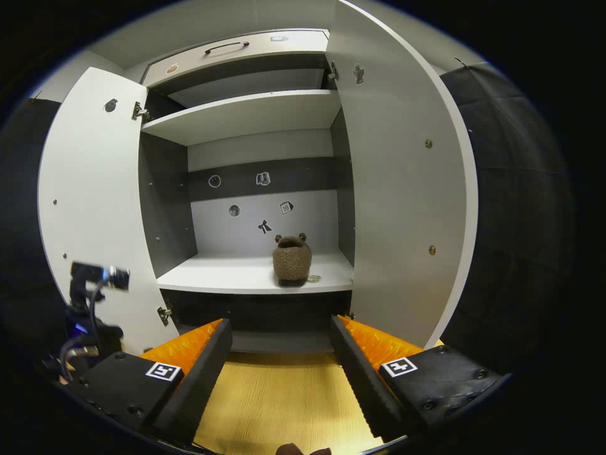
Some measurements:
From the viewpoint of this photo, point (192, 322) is 478 mm away.
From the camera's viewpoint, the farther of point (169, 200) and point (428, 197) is point (169, 200).
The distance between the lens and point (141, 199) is 367 mm.
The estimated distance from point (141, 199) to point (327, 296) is 660 mm.
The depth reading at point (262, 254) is 632 mm.
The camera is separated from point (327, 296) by 666 mm.
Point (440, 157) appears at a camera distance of 124 mm.
